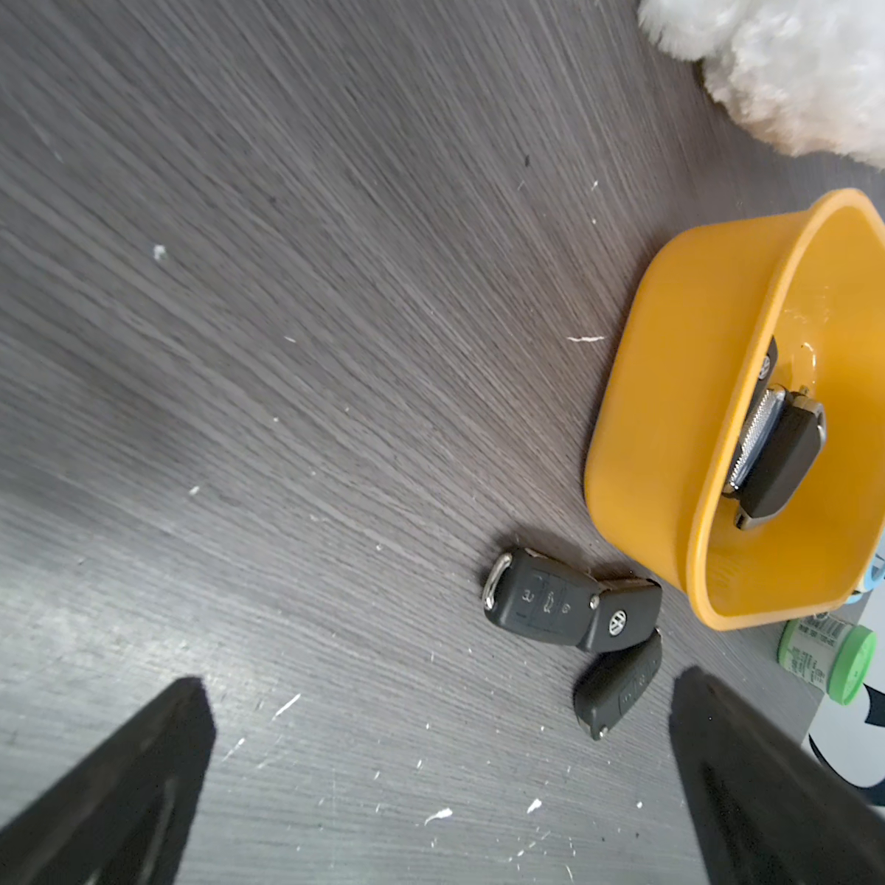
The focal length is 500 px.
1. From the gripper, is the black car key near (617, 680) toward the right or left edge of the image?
right
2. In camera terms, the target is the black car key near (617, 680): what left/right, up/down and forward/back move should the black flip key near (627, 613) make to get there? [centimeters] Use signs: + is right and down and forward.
(-0.1, +3.7, +1.0)
